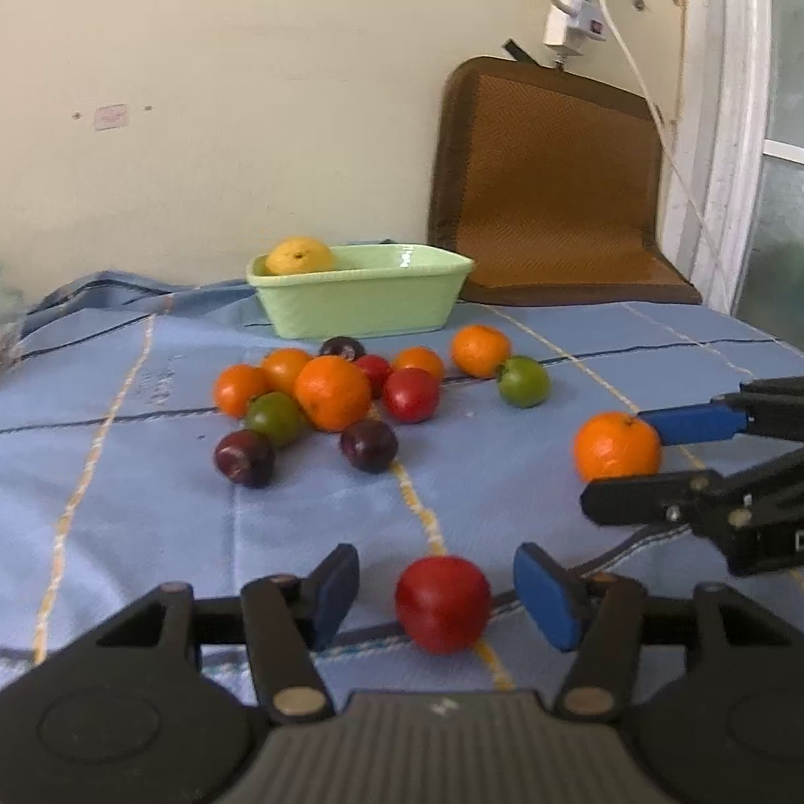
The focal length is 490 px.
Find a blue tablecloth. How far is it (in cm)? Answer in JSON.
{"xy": [104, 515], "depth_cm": 17.4}
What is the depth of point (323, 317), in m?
0.334
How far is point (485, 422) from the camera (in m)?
0.258
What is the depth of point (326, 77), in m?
0.385
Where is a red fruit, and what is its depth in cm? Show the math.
Pixel: (443, 604)
Opposite edges: (394, 605), (492, 605)
Size in pixels = 492 - 394 = 98 px
True size ~ 2.8 cm
Distance from the camera = focal length * true size / size in pixels = 490 * 2.8 / 98 = 14.0 cm
